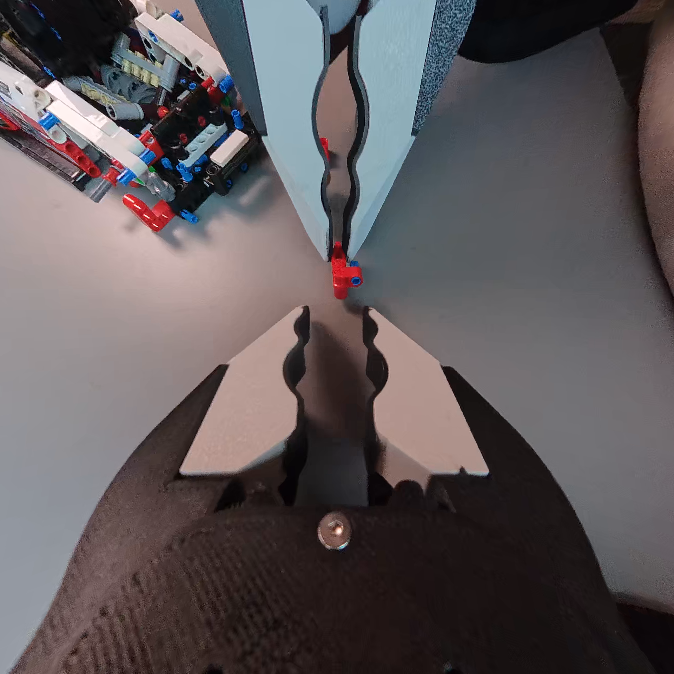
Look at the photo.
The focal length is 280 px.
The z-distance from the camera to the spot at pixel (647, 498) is 13.2 cm.
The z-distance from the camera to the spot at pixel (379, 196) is 13.2 cm.
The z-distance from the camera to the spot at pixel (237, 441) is 7.0 cm.
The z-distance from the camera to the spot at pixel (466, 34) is 20.4 cm.
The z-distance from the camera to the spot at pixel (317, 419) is 14.4 cm.
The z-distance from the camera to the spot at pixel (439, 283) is 16.4 cm.
